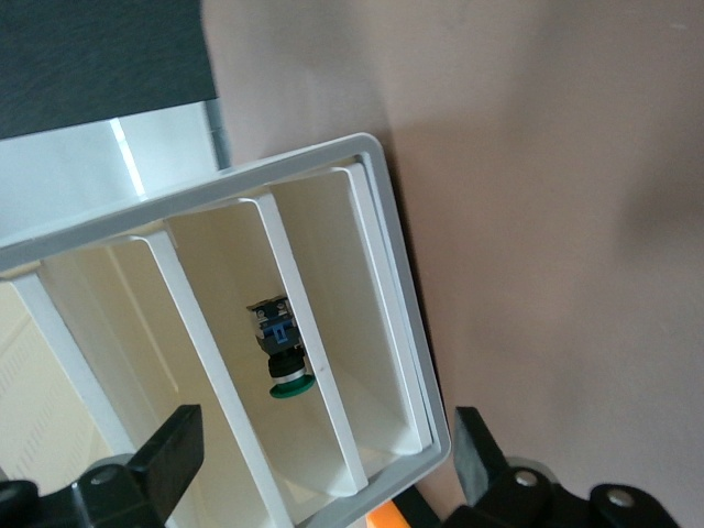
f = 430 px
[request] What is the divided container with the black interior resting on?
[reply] Its interior is off-white, not black.
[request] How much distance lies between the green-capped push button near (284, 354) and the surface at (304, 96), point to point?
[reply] Looks like 22.9 centimeters.
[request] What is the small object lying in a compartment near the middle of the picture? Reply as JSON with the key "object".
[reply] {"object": "push button switch"}
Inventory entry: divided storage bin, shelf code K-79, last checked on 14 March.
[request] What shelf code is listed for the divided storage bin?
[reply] The listed shelf code is K-79.
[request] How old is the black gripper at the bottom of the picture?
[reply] I can't tell the gripper's age from a photo.
